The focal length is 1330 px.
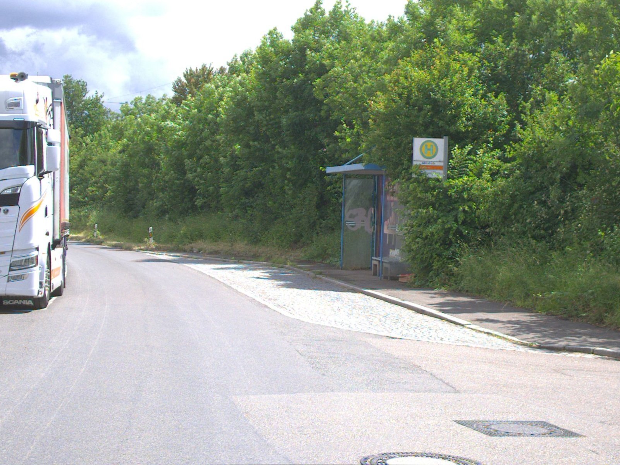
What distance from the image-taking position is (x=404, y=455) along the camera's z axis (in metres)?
8.97

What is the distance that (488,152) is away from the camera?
99.9ft

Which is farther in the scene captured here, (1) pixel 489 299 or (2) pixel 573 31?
(2) pixel 573 31

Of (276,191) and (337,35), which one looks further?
(276,191)

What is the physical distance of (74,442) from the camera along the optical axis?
9254mm

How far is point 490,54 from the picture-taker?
31955 millimetres

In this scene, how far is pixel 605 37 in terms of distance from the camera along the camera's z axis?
84.9 feet

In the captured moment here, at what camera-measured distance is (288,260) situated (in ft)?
137

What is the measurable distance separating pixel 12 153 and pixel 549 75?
14.0 metres

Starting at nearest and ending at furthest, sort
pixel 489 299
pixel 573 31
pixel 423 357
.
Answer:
pixel 423 357 < pixel 489 299 < pixel 573 31

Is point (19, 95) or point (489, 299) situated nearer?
point (19, 95)

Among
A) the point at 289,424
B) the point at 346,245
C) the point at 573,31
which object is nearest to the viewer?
the point at 289,424

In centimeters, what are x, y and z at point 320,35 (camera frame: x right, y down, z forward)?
(38, -691, 4682)

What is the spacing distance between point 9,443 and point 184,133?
2196 inches

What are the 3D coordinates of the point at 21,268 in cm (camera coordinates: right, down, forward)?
(-467, 58, 2144)

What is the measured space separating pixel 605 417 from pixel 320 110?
35.2 m

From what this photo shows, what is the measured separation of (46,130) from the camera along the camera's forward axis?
71.5 ft

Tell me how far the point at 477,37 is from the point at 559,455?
24.6 m

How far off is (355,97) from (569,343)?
22229 millimetres

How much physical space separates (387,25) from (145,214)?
36781 mm

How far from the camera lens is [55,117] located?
22473 mm

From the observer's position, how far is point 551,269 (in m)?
26.8

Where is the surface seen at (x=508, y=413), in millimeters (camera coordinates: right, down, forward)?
(1693, 1528, 11325)
